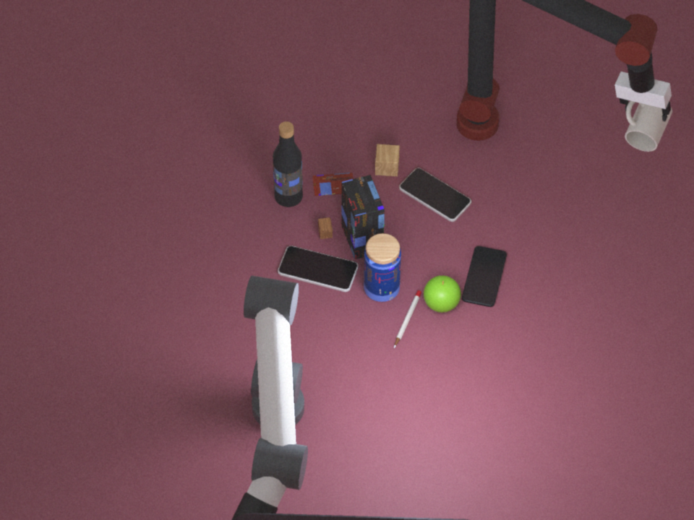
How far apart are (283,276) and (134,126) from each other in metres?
0.513

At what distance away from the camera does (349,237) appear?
447.1 centimetres

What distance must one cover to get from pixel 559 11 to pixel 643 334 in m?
0.674

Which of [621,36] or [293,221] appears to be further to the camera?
[293,221]

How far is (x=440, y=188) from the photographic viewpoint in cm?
457.2

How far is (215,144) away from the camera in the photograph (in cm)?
465.1

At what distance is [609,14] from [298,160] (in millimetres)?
701

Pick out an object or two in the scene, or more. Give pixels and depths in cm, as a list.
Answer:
- phone (318, 269): 445.3 cm

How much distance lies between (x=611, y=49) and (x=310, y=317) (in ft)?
3.197

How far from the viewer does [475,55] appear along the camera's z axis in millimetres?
4461

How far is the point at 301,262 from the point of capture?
446.2 centimetres

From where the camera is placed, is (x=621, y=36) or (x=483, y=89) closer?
(x=621, y=36)

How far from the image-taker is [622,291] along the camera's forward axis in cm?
443.1

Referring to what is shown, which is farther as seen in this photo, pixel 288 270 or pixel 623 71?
pixel 623 71

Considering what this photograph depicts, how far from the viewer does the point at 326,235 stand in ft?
14.759

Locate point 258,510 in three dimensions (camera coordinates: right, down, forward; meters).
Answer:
(-0.155, 0.438, 3.785)

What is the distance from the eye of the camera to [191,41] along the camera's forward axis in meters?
4.819

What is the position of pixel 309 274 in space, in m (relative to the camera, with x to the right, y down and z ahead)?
(-0.076, 0.029, 4.445)
